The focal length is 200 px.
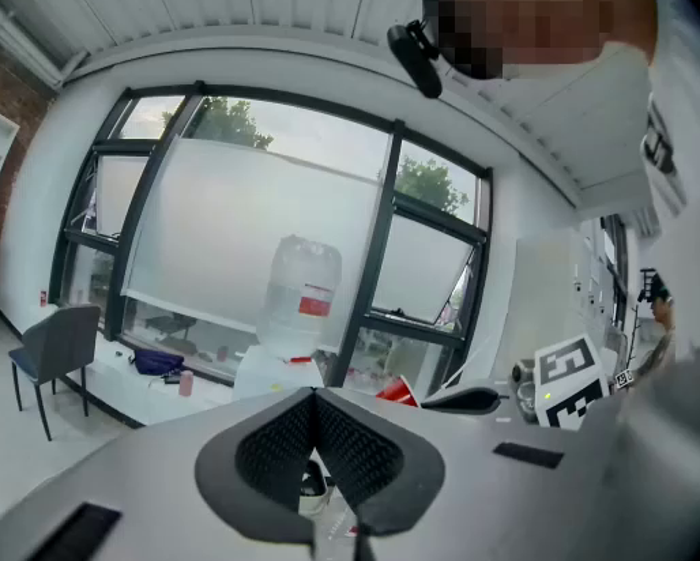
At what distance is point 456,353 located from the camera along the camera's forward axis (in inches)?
59.51

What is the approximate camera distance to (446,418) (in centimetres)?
7.3

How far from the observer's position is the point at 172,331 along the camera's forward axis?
1090 mm

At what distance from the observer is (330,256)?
2.330ft

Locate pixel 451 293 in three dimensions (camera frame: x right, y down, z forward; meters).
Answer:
(0.847, 0.104, 1.660)

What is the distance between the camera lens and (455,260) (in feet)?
5.385

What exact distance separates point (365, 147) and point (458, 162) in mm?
845

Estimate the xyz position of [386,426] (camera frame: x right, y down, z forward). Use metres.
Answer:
(0.015, 0.055, 0.068)

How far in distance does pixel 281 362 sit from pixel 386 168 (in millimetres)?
1395

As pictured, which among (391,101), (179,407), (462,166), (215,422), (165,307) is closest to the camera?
(215,422)

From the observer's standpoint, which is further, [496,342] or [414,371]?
[414,371]

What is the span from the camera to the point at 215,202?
1162 millimetres

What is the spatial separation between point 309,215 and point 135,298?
55.18 inches

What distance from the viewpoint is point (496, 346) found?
4.081 feet

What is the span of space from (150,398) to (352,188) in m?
1.818

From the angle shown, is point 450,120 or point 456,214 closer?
point 450,120

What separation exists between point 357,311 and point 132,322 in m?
1.659

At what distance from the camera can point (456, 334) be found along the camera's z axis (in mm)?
1514

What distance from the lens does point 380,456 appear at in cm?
6.0

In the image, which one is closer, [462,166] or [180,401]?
[180,401]

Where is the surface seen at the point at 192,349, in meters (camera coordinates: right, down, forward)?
(-1.068, 0.477, 1.123)

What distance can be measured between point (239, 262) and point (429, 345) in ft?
5.122

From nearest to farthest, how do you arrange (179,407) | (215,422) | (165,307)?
(215,422) < (179,407) < (165,307)
